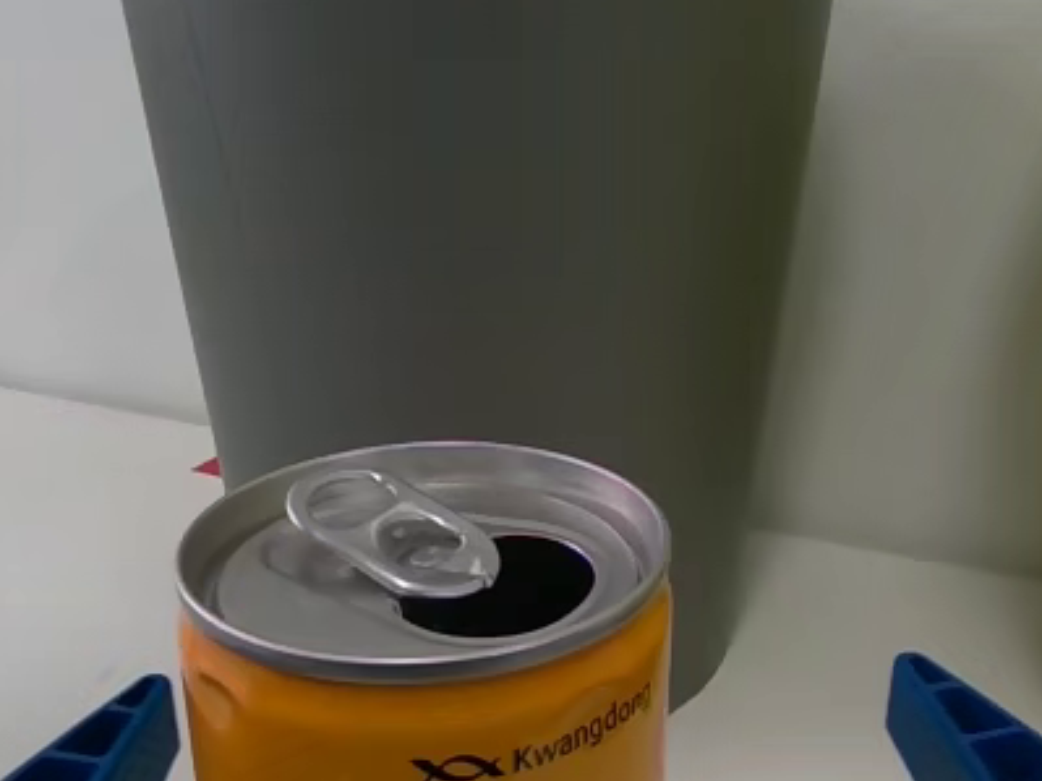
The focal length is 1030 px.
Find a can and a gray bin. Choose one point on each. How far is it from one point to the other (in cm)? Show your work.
Can: at (432, 756), depth: about 8.8 cm
Gray bin: at (518, 113), depth: about 21.9 cm
Offset in the image plane: about 9.2 cm
Depth offset = 21.9 - 8.8 = 13.1 cm
Total distance = sqrt(offset in the image plane^2 + depth offset^2) = sqrt(9.2^2 + 13.1^2) = 16.0 cm
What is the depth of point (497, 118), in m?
0.220
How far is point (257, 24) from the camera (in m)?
0.219
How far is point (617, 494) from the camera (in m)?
0.121
